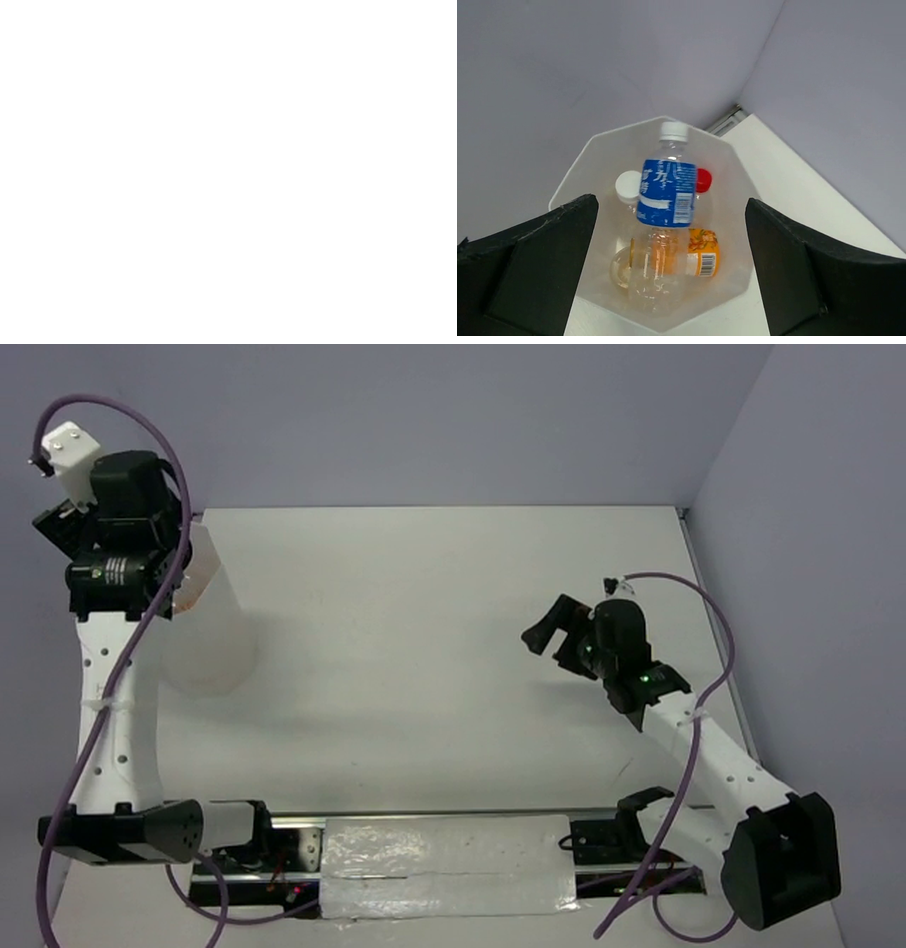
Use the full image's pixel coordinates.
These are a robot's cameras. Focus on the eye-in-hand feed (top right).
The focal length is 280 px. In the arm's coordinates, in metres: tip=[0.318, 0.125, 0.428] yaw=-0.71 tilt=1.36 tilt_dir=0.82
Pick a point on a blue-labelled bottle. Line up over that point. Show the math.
Blue-labelled bottle: pixel (666, 193)
Going straight down, the gripper lands at: (653, 253)
Gap right in the image ≈ 0.007 m
Gap up in the image ≈ 0.051 m
Image right, in the arm's axes = (cos(yaw), sin(yaw)) = (cos(-0.71), sin(-0.71)) = (0.758, -0.652)
Image up, in the arm's axes = (-sin(yaw), cos(yaw)) = (0.652, 0.758)
Move = gap right × image right + gap up × image up = 0.007 × (0.758, -0.652) + 0.051 × (0.652, 0.758) = (0.039, 0.034) m
Target = tip + move = (0.318, 0.125) + (0.039, 0.034) = (0.357, 0.159) m
Distance to move = √(0.039² + 0.034²) = 0.052 m
Already lined up (within 0.02 m)? 0.052 ≥ 0.02, so no
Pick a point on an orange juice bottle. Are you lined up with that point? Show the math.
Orange juice bottle: pixel (699, 254)
Going straight down, the gripper lands at: (653, 253)
Gap right in the image ≈ 0.054 m
Gap up in the image ≈ 0.006 m
Image right, in the arm's axes = (cos(yaw), sin(yaw)) = (cos(-0.71), sin(-0.71)) = (0.758, -0.652)
Image up, in the arm's axes = (-sin(yaw), cos(yaw)) = (0.652, 0.758)
Move = gap right × image right + gap up × image up = 0.054 × (0.758, -0.652) + 0.006 × (0.652, 0.758) = (0.045, -0.031) m
Target = tip + move = (0.318, 0.125) + (0.045, -0.031) = (0.363, 0.094) m
Distance to move = √(0.045² + (-0.031)²) = 0.055 m
Lined up (within 0.02 m)? 0.055 ≥ 0.02, so no
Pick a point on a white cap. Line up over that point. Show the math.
White cap: pixel (627, 185)
Going straight down, the gripper lands at: (653, 253)
Gap right in the image ≈ -0.036 m
Gap up in the image ≈ 0.086 m
Image right, in the arm's axes = (cos(yaw), sin(yaw)) = (cos(-0.71), sin(-0.71)) = (0.758, -0.652)
Image up, in the arm's axes = (-sin(yaw), cos(yaw)) = (0.652, 0.758)
Move = gap right × image right + gap up × image up = -0.036 × (0.758, -0.652) + 0.086 × (0.652, 0.758) = (0.029, 0.089) m
Target = tip + move = (0.318, 0.125) + (0.029, 0.089) = (0.347, 0.214) m
Distance to move = √(0.029² + 0.089²) = 0.094 m
Already lined up (within 0.02 m)? 0.094 ≥ 0.02, so no
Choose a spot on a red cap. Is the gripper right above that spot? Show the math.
Red cap: pixel (702, 181)
Going straight down, the gripper lands at: (653, 253)
Gap right in the image ≈ 0.066 m
Gap up in the image ≈ 0.109 m
Image right, in the arm's axes = (cos(yaw), sin(yaw)) = (cos(-0.71), sin(-0.71)) = (0.758, -0.652)
Image up, in the arm's axes = (-sin(yaw), cos(yaw)) = (0.652, 0.758)
Move = gap right × image right + gap up × image up = 0.066 × (0.758, -0.652) + 0.109 × (0.652, 0.758) = (0.121, 0.040) m
Target = tip + move = (0.318, 0.125) + (0.121, 0.040) = (0.439, 0.165) m
Distance to move = √(0.121² + 0.040²) = 0.127 m
Lined up (within 0.02 m)? 0.127 ≥ 0.02, so no
